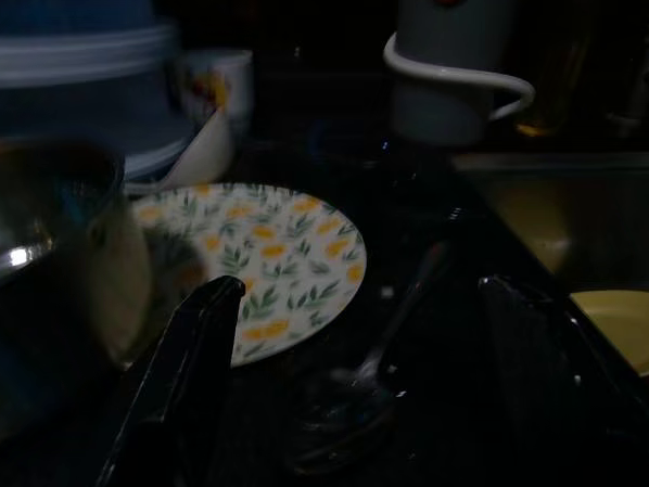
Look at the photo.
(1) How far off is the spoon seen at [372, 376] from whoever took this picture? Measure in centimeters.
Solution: 20.2
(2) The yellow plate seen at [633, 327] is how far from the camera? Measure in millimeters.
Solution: 431
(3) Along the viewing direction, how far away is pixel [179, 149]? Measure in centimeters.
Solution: 40.7
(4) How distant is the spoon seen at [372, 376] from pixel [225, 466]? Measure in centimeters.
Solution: 7.3
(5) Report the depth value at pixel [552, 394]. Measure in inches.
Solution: 2.9
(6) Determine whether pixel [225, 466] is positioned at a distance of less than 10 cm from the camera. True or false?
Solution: false
